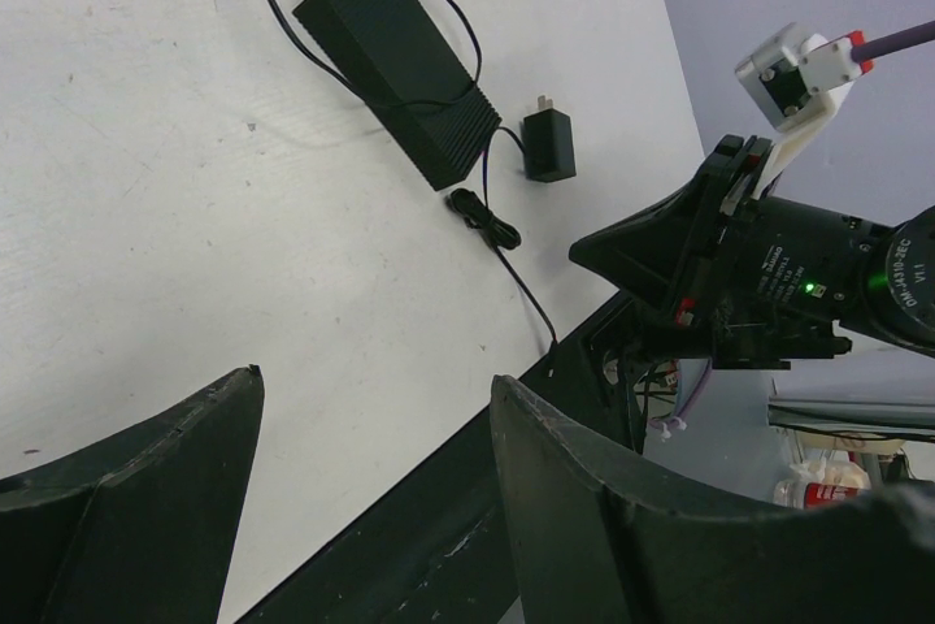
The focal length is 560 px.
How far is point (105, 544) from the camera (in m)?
0.072
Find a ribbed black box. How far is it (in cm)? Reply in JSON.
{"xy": [378, 38], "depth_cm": 32.3}
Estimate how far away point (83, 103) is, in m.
0.247
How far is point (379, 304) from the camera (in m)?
0.345
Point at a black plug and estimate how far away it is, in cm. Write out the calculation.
Pixel: (547, 126)
Edge pixels: (523, 141), (571, 136)
Span in pixels = √((571 - 523)² + (141 - 136)²) = 48 px
Real span ≈ 3.8 cm
Distance = focal length · real span / span in pixels = 560 · 3.8 / 48 = 44.3 cm
